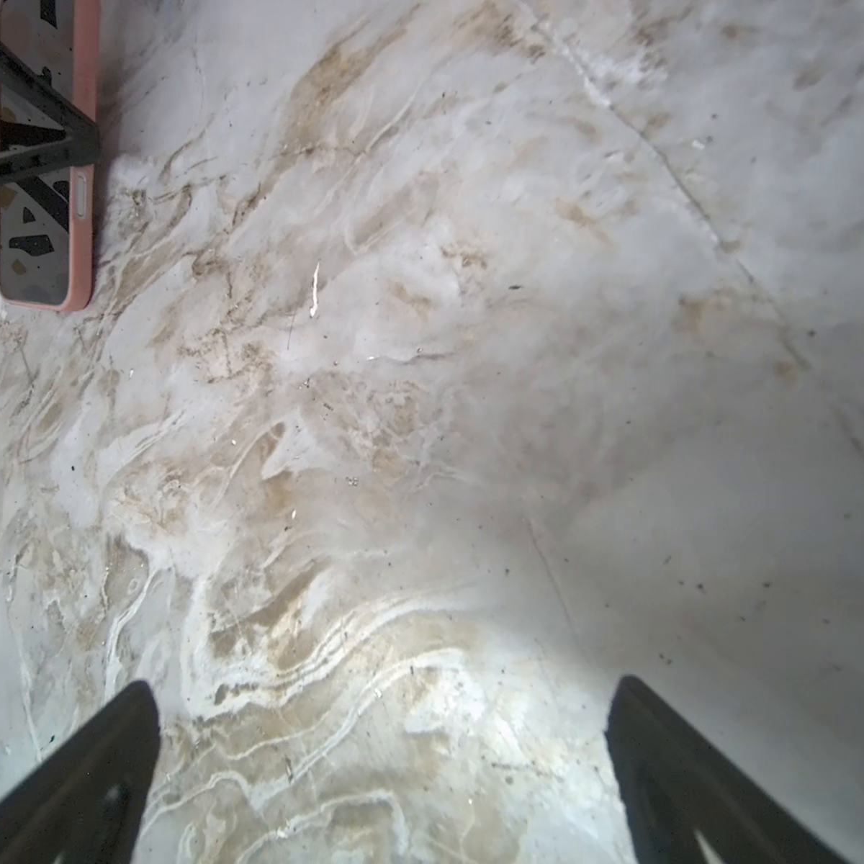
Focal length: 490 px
the pink-cased phone fingertip range (centimetres) ... 30
